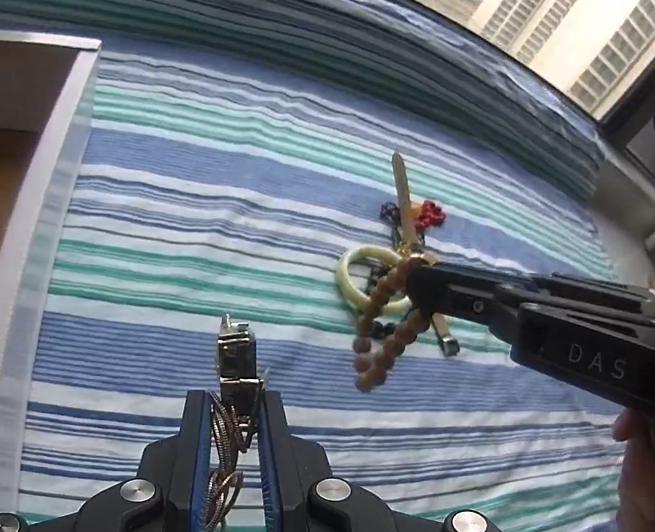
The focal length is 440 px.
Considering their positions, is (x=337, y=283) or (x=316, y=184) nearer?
(x=337, y=283)

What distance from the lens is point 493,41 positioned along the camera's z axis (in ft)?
2.57

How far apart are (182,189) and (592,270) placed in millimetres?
707

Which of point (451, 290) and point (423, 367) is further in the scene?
point (423, 367)

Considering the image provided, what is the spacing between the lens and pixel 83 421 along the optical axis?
23.1 cm

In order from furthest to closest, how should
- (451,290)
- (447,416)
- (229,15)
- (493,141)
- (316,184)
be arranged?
(493,141)
(229,15)
(316,184)
(447,416)
(451,290)

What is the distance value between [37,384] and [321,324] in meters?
0.22

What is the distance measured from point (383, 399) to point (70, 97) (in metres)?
0.33

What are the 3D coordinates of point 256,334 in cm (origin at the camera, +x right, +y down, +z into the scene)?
(-5.2, 5.1, 32.6)

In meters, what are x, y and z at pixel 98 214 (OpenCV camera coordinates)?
(-0.178, -0.043, 0.314)

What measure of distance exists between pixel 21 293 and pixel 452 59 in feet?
2.14

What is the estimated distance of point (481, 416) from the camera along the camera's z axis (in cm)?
39.1

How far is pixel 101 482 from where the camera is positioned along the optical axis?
0.22m

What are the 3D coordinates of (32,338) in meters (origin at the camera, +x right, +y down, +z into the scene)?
(-0.182, 0.045, 0.230)

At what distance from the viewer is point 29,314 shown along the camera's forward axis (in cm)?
20.6

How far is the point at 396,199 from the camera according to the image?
50.8 cm

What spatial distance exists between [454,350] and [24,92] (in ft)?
1.49

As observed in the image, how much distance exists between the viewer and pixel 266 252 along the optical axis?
37.3cm

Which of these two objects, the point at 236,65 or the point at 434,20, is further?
the point at 434,20

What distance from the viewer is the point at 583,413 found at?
479mm

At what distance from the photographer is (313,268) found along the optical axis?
388 mm

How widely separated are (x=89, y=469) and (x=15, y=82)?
31.2cm

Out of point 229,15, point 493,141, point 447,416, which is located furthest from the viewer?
point 493,141
